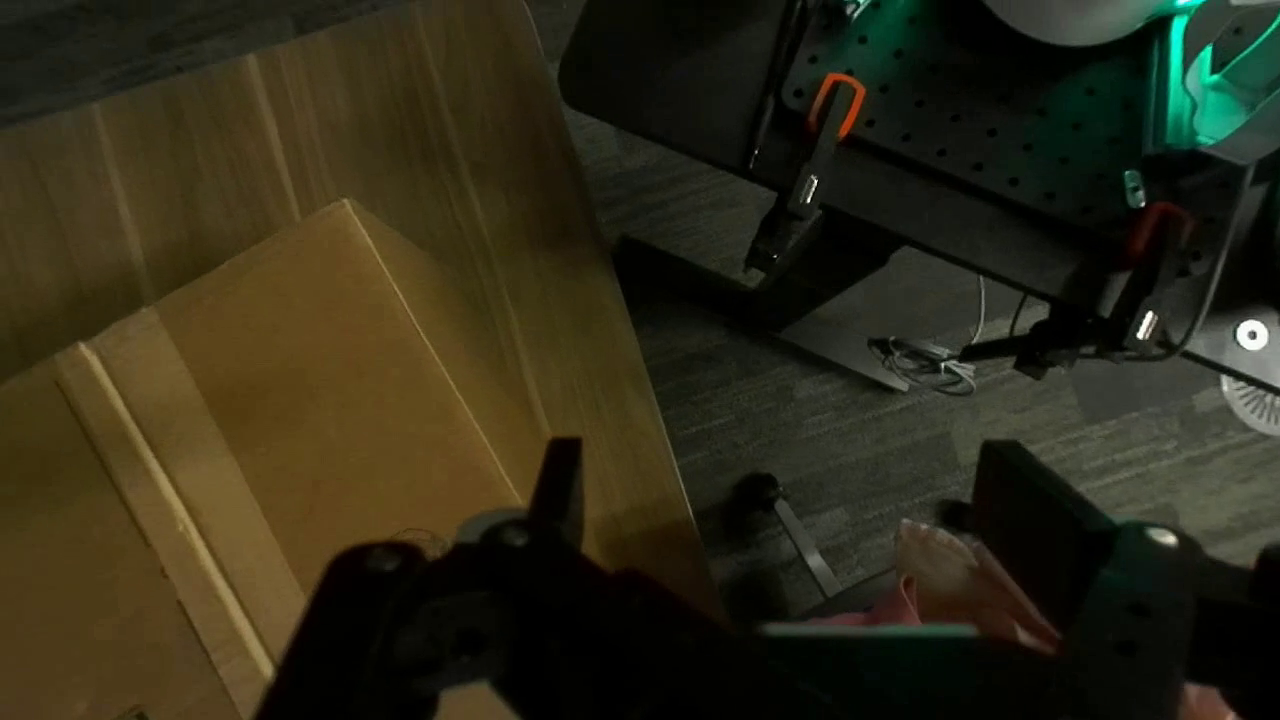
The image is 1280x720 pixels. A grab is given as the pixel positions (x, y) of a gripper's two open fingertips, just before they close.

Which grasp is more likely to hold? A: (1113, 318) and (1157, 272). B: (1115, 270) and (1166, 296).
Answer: B

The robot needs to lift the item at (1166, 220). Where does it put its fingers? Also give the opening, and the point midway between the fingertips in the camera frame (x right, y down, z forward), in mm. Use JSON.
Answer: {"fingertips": [[1113, 240], [1173, 327]], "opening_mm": 69, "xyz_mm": [329, -52, 482]}

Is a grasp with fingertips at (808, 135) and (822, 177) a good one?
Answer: No

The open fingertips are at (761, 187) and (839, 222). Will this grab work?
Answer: Yes

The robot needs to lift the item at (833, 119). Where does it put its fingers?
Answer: [[792, 140], [843, 162]]

